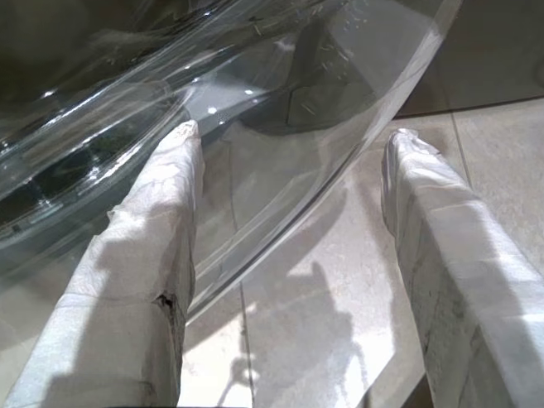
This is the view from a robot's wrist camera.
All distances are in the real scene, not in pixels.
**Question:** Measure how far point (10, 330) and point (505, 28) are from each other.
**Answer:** My estimate is 71.5 centimetres.

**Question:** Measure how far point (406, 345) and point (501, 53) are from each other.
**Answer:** My estimate is 37.9 centimetres.

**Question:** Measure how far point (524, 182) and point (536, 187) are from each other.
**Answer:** My estimate is 1.8 centimetres.

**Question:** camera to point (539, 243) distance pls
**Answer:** Maybe 74.0 centimetres.

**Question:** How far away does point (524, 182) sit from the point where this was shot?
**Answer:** Approximately 76.8 centimetres.

